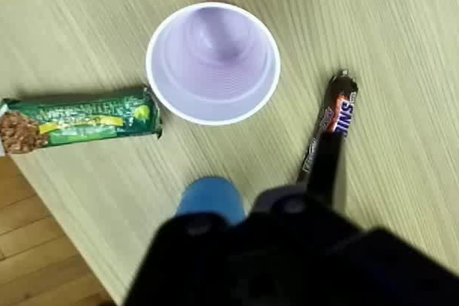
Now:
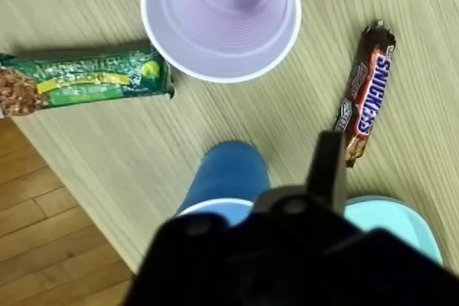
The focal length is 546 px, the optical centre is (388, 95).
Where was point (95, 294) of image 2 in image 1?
out of view
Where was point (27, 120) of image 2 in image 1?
[25, 158]
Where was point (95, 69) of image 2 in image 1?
[93, 112]
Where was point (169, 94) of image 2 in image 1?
[157, 135]
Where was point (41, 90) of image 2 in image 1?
[42, 131]
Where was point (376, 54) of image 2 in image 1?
[341, 100]
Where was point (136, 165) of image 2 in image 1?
[122, 199]
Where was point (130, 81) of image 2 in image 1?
[124, 123]
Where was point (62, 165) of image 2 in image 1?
[54, 199]
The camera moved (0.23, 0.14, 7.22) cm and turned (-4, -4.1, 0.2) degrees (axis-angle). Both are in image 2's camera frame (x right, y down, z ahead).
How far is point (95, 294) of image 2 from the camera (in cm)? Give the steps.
Match in image 1: out of view, so can't triangulate
Depth by eye ≈ 134.5 cm
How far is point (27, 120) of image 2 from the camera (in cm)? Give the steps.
Match in image 1: (25, 158)
Lens distortion: small
Corrected for the turn = (25, 158) rotated by (4, 4.1, -0.2) degrees = (81, 119)
Shift in x = 81 − 27 = 54 px
Pixels from centre = 81 − 388 = -307 px
Depth = (focal length × move right − pixels from centre × move ahead) ÷ shift = (546 × 0.23 − (-307) × 7.22) ÷ 54 = (125.58 − (-2216.54)) ÷ 54 = 2342.12 ÷ 54 = 43.4 cm
